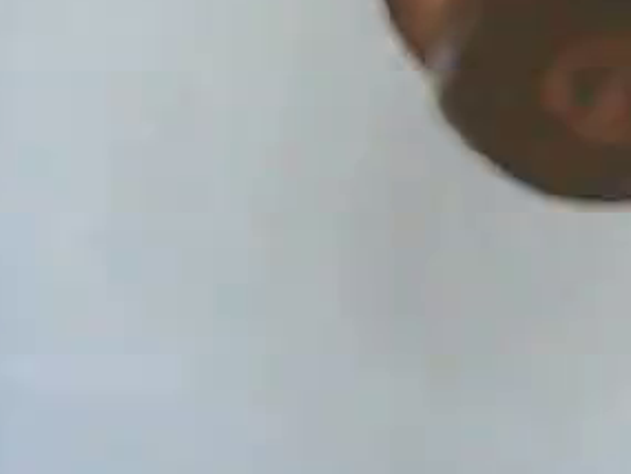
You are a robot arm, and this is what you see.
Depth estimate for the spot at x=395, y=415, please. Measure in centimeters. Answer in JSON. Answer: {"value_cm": 30.1}
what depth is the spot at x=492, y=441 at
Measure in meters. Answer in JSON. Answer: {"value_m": 0.307}
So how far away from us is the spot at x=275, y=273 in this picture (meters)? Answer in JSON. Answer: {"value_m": 0.292}
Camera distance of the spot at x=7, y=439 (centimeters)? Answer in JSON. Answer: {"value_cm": 28.4}
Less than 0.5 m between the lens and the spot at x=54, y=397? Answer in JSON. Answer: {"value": true}
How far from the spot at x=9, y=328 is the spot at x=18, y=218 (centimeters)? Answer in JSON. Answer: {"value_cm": 3.0}
